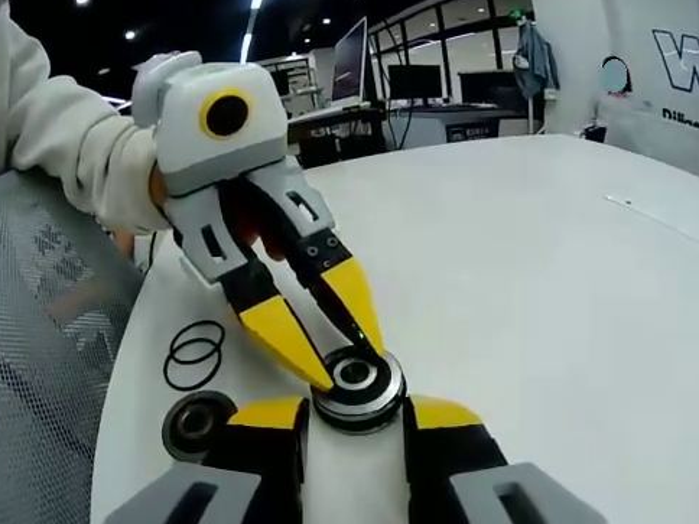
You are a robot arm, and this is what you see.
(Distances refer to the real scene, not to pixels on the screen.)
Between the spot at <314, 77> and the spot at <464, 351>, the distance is 5242 mm.
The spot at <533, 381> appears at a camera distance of 125 mm.
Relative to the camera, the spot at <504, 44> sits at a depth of 2494 mm.
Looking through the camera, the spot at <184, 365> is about 167 mm away.
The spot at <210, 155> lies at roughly 139 mm from the camera.
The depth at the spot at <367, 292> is 142 mm.
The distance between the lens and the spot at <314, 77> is 4347 mm.
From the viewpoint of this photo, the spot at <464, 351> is 153 mm away.
